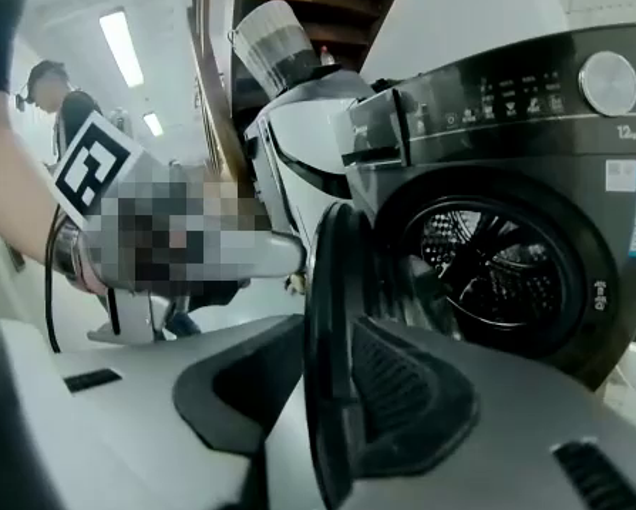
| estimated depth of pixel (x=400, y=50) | 1166mm. |
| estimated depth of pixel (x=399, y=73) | 1300mm. |
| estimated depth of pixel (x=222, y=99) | 1337mm. |
